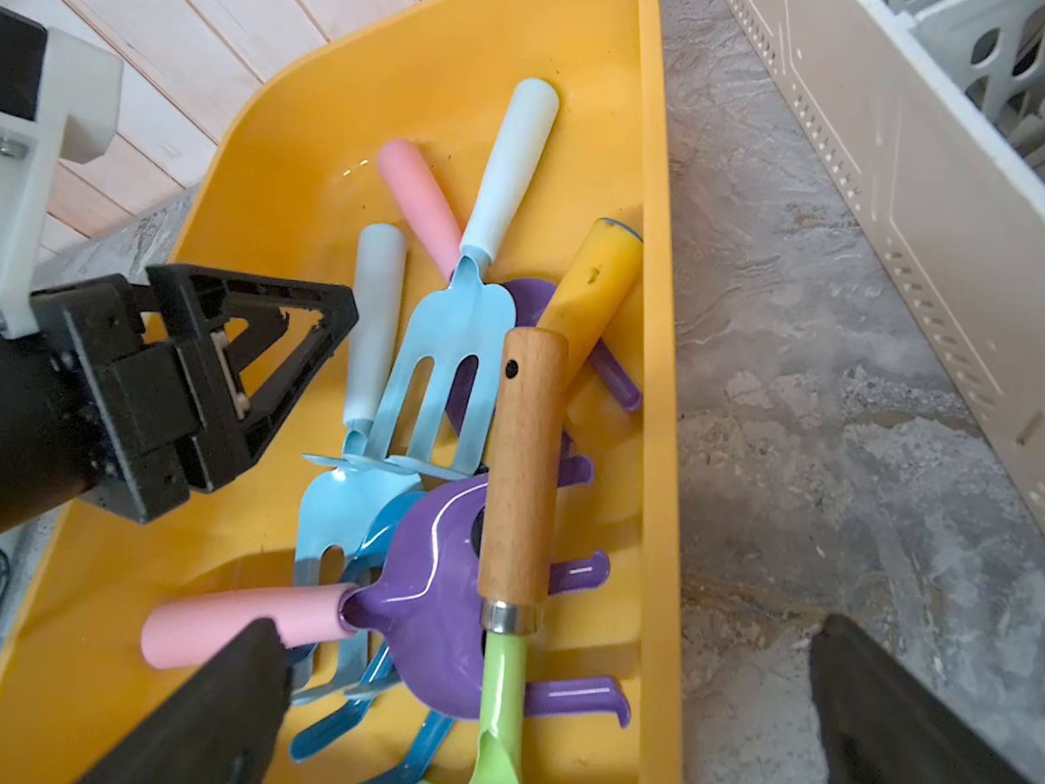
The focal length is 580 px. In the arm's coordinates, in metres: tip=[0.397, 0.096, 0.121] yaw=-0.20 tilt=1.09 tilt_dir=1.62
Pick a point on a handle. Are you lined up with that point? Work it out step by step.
Handle: pixel (531, 113)
Spot straight below the gripper: (708, 683)
Offset right in the image: about -0.049 m
Offset up in the image: about 0.230 m
Image right, in the arm's axes = (cos(yaw), sin(yaw)) = (cos(-0.20), sin(-0.20)) = (0.980, -0.199)
Image up, in the arm's axes = (-sin(yaw), cos(yaw)) = (0.199, 0.980)
Move = offset right * image right + offset up * image up = -0.049 * (0.980, -0.199) + 0.230 * (0.199, 0.980) = (-0.002, 0.235) m
Goal = tip + move = (0.397, 0.096) + (-0.002, 0.235) = (0.395, 0.331) m
Length of the move = sqrt((-0.002)^2 + 0.235^2) = 0.235 m
Lined up (within 0.02 m)? 0.235 >= 0.02, so no
